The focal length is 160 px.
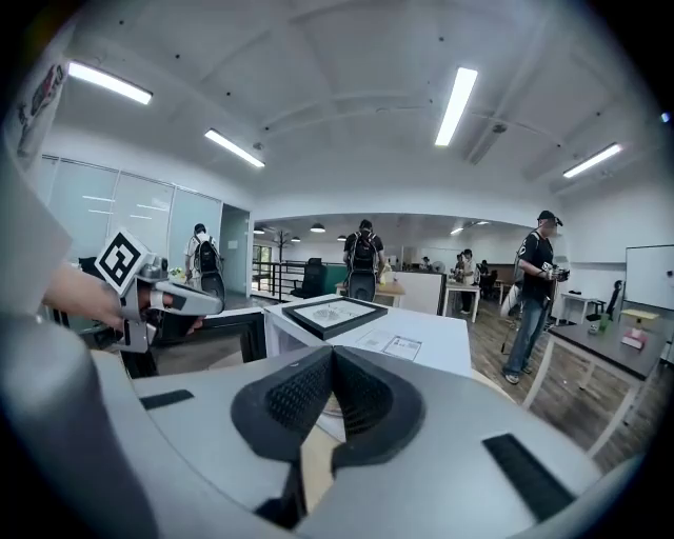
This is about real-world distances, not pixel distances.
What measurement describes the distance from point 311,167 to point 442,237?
3.922 m

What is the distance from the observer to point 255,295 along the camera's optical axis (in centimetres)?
424.4

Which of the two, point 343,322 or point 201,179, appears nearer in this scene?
point 343,322

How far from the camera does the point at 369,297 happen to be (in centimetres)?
175.8

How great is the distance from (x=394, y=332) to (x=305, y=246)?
5.192m

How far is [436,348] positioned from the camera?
21.1 cm

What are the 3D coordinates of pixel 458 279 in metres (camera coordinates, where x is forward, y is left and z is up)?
(3.368, -3.030, -0.297)

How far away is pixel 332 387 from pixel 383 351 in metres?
0.148

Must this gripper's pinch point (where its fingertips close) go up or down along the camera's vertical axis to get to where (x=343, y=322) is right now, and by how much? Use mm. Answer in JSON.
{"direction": "down", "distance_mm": 50}

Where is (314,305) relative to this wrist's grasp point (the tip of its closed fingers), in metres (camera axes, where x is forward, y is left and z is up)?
(0.279, 0.048, -0.042)

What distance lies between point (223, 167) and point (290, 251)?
3.179 m

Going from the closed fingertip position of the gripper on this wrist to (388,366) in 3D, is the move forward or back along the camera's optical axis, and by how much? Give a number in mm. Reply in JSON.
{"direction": "back", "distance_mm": 35}

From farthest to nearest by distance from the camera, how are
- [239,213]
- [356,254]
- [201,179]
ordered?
[239,213], [201,179], [356,254]

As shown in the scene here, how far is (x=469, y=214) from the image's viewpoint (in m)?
2.670

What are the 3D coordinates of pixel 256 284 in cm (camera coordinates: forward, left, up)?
(457.8, 246.3, -53.2)

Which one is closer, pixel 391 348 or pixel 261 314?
pixel 391 348

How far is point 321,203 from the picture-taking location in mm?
3514

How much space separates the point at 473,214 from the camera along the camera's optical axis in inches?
104.00

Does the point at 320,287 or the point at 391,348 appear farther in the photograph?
the point at 320,287

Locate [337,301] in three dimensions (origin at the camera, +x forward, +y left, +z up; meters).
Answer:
(0.433, -0.003, -0.095)

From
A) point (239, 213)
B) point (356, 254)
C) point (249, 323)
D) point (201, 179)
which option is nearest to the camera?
point (249, 323)

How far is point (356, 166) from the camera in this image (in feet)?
10.456

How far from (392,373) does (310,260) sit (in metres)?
3.558

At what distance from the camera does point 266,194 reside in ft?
12.905

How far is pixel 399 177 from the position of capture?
9.733 feet

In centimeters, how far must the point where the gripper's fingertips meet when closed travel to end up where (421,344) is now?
20.3

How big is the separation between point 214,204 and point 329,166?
2792 millimetres
